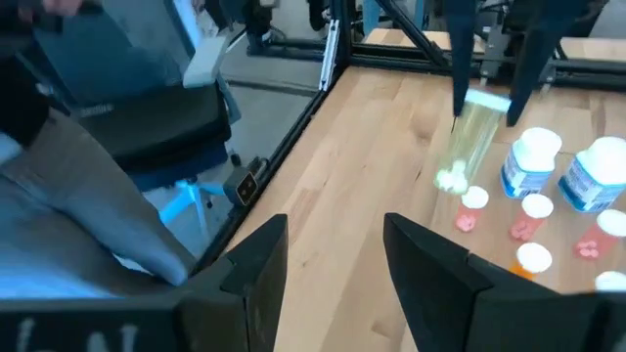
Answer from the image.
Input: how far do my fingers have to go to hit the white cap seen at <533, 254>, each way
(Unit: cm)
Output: 19.7 cm right, 11.8 cm down and 15.2 cm forward, gripper frame.
